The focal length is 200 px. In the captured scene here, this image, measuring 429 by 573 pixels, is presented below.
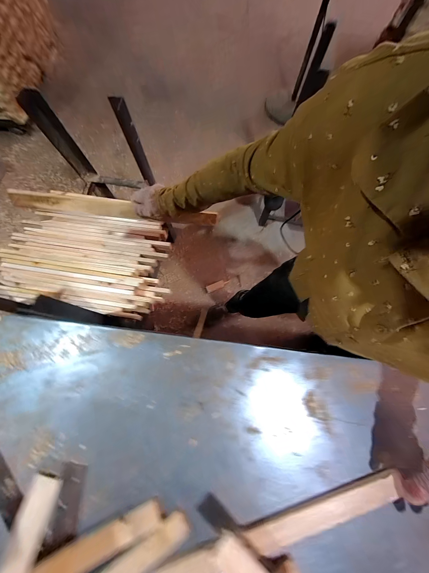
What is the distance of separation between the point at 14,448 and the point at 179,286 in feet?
3.04

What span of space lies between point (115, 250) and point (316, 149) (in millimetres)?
740

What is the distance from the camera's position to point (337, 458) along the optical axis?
43.3 centimetres

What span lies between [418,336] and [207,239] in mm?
1249

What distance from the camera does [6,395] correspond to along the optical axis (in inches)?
17.53

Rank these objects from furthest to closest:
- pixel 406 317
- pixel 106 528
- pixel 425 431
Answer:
pixel 425 431, pixel 106 528, pixel 406 317

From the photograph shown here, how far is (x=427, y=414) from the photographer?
1.445ft

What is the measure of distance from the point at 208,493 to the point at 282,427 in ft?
0.64

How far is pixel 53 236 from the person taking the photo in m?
0.79

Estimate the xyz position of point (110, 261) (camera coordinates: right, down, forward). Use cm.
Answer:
(-38.1, -9.1, 74.9)

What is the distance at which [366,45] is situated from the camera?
56.37 inches

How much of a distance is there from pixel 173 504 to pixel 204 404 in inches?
7.23

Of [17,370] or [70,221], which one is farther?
[70,221]

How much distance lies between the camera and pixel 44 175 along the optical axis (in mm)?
1508

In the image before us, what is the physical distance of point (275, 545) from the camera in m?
0.38

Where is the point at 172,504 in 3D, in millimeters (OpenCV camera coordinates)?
(-82, 427, 400)

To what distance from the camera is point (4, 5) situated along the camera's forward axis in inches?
53.04

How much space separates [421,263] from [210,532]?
55.2cm

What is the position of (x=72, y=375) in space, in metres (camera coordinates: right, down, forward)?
(-0.320, 0.200, 0.460)

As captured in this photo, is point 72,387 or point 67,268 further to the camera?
point 67,268

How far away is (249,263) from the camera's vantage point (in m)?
1.31

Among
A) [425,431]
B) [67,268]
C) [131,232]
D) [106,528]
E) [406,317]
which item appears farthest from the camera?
[131,232]
